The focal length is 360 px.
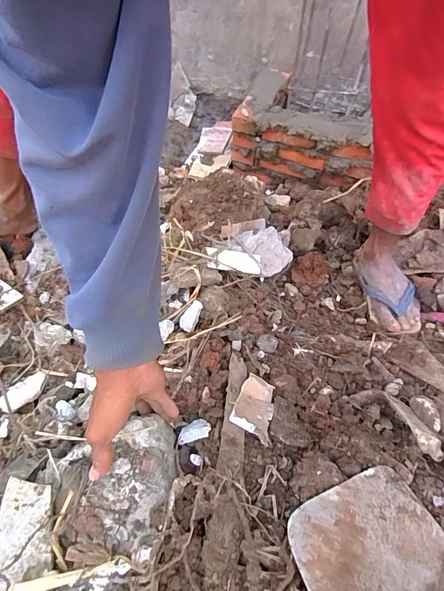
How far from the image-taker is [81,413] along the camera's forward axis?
0.500 m

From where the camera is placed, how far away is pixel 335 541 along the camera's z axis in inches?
14.25

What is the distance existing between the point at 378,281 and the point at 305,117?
1.701 feet

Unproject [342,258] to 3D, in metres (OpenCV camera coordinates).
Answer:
(0.305, -0.093, 0.914)

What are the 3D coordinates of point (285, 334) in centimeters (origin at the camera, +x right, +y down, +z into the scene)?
(12.3, 7.5, 69.9)

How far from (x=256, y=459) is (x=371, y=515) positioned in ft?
0.448

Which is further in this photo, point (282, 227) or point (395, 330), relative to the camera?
point (282, 227)

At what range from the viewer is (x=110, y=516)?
386 mm

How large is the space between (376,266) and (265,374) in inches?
15.98

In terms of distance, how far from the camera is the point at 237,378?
510 millimetres

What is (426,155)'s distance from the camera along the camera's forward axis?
21.73 inches

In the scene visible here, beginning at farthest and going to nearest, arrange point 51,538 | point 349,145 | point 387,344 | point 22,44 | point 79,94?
1. point 349,145
2. point 387,344
3. point 51,538
4. point 79,94
5. point 22,44

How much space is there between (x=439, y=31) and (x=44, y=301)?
69.5cm

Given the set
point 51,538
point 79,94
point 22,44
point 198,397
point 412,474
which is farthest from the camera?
point 198,397

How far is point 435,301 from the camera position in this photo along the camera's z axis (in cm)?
76.5

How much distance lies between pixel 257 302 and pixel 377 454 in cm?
38.0

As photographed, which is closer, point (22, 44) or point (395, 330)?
point (22, 44)

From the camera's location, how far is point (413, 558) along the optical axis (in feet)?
1.193

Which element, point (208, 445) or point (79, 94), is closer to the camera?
point (79, 94)

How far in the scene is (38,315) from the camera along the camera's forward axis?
0.619 meters

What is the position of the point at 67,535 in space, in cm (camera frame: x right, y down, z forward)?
(-15.5, 24.2, 36.3)

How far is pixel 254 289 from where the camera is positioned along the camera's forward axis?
2.517 feet

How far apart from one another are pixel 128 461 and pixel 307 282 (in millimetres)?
559
